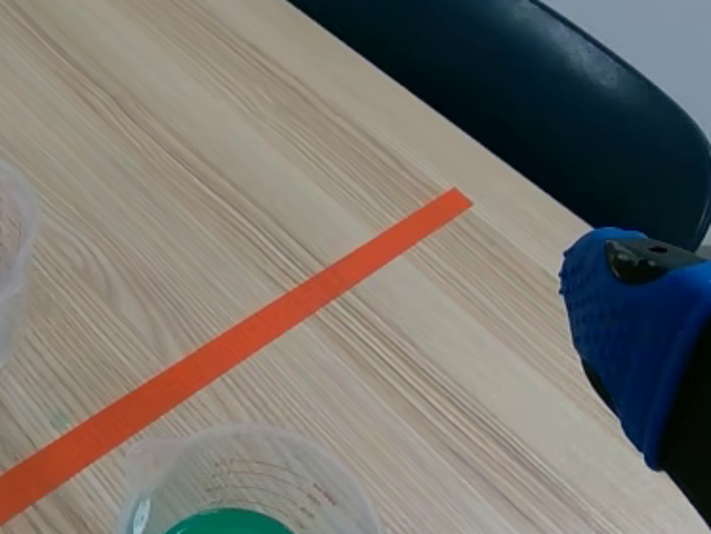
The range from the camera to pixel (12, 351) is 14.3in.
Looking through the camera, pixel (21, 481) is about 12.8in away.
The camera's distance to pixel (433, 365) comes out to 17.0in.
Pixel (132, 304) lies at roughly 15.9in from the camera.
The straight-line distance between pixel (12, 351) and pixel (21, 481) is 2.7in.
